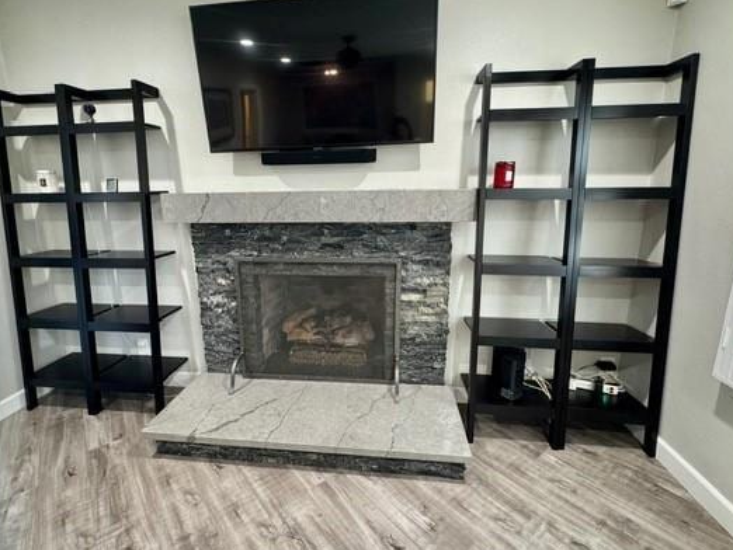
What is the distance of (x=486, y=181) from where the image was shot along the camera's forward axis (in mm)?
1941

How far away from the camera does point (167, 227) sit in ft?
7.46

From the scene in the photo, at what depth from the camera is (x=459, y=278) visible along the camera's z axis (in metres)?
2.23

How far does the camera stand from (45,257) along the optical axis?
2.10 meters

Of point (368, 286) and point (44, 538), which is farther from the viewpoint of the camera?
point (368, 286)

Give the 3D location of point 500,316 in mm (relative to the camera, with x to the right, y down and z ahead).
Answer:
(775, 236, 2260)

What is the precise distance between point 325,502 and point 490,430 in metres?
1.02

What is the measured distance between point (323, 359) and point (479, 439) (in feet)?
3.27

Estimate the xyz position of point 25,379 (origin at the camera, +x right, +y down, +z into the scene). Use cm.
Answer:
(-210, 64, 224)

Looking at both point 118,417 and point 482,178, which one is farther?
point 118,417

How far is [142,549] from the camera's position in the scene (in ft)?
4.66

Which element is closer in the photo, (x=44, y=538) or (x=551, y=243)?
(x=44, y=538)

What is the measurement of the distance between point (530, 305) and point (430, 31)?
1.53m

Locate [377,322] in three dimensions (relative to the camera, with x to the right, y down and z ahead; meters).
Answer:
(0.06, 0.28, 2.34)

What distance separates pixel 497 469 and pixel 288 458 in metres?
1.02

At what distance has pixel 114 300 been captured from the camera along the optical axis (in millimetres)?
2416

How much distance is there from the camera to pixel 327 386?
7.46ft

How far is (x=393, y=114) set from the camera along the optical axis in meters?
1.87

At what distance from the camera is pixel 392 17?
1.73 meters

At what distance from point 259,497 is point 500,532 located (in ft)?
3.31

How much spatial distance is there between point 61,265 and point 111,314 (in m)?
0.39
